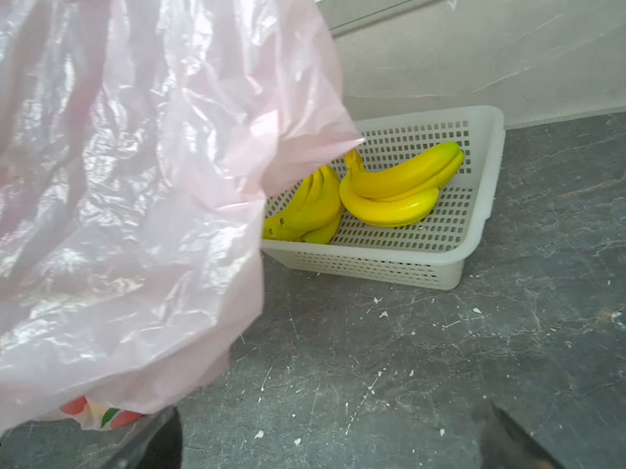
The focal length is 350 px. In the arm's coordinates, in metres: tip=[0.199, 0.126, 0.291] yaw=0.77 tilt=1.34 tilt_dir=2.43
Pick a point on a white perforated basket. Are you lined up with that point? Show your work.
White perforated basket: pixel (475, 213)
Spot straight below the gripper: below the image
Gap right in the image ≈ 0.085 m
Gap up in the image ≈ 0.240 m
Image right, in the arm's axes = (cos(yaw), sin(yaw)) = (cos(0.77), sin(0.77)) = (0.718, 0.696)
Image up, in the arm's axes = (-sin(yaw), cos(yaw)) = (-0.696, 0.718)
Move = gap right × image right + gap up × image up = 0.085 × (0.718, 0.696) + 0.240 × (-0.696, 0.718) = (-0.106, 0.231) m
New position = tip + move = (0.199, 0.126) + (-0.106, 0.231) = (0.093, 0.357) m
Distance to move = √((-0.106)² + 0.231²) = 0.254 m
Lined up (within 0.02 m)? 0.254 ≥ 0.02, so no
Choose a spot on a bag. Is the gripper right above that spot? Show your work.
Bag: pixel (71, 181)
Spot straight below the gripper: below the image
Gap right in the image ≈ -0.115 m
Gap up in the image ≈ 0.097 m
Image right, in the arm's axes = (cos(yaw), sin(yaw)) = (cos(0.77), sin(0.77)) = (0.718, 0.696)
Image up, in the arm's axes = (-sin(yaw), cos(yaw)) = (-0.696, 0.718)
Move = gap right × image right + gap up × image up = -0.115 × (0.718, 0.696) + 0.097 × (-0.696, 0.718) = (-0.150, -0.010) m
New position = tip + move = (0.199, 0.126) + (-0.150, -0.010) = (0.049, 0.116) m
Distance to move = √((-0.150)² + (-0.010)²) = 0.150 m
Lined up (within 0.02 m)? 0.150 ≥ 0.02, so no
